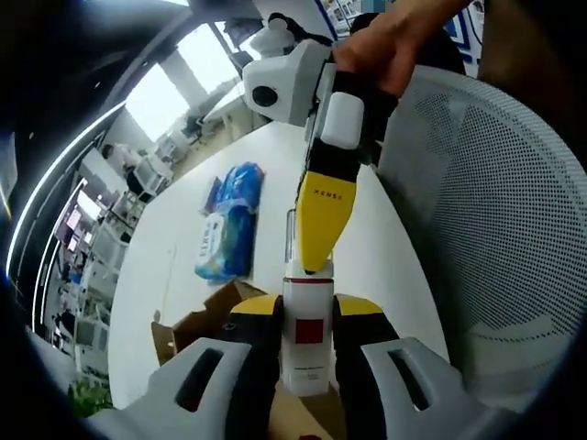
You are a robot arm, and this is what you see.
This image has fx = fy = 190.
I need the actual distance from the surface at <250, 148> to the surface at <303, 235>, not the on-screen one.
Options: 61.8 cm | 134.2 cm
61.8 cm
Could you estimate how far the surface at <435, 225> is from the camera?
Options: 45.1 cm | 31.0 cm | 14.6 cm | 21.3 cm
21.3 cm
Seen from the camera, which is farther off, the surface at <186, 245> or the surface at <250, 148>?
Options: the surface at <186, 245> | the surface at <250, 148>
the surface at <250, 148>
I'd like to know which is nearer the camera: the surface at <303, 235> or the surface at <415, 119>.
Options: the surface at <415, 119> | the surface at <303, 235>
the surface at <303, 235>
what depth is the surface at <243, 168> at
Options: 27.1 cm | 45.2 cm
45.2 cm
